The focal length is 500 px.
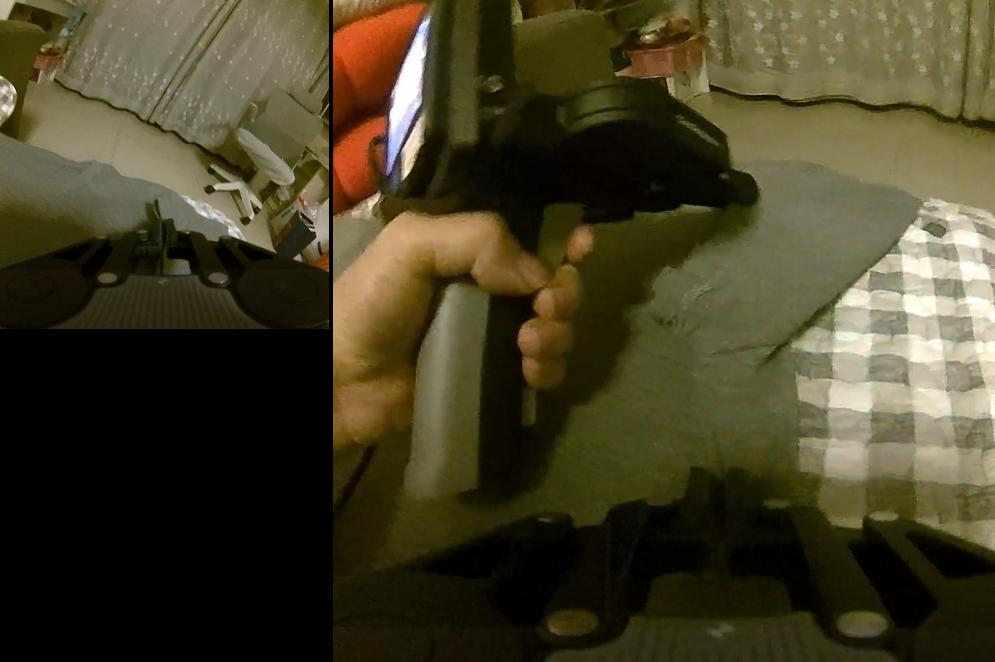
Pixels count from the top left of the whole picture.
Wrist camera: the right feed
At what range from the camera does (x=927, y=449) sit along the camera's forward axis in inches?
6.20

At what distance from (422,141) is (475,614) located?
0.130m

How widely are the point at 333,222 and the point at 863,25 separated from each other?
1.604 metres

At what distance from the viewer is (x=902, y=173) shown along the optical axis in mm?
1140

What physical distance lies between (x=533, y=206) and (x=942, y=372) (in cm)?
17.5

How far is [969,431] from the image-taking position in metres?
0.158

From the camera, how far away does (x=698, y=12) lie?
161.3 centimetres

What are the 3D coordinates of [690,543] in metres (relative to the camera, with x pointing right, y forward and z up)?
(0.004, 0.086, -0.039)

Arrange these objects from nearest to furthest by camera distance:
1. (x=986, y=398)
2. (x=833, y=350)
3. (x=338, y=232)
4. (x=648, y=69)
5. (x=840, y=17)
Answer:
(x=986, y=398), (x=833, y=350), (x=338, y=232), (x=840, y=17), (x=648, y=69)

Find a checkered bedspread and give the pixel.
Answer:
[945, 352]

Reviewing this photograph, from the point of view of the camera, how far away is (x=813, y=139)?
1.366 meters

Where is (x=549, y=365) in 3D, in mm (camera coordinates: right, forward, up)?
(-41, 172, -12)

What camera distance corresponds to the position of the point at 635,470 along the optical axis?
173 mm

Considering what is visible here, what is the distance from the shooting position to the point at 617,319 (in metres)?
0.234

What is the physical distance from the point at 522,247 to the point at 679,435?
3.52 inches

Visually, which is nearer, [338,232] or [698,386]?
[698,386]

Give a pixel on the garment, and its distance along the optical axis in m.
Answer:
[748,291], 0.229 m

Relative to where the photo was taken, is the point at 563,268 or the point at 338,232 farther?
the point at 338,232

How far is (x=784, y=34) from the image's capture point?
1.468m
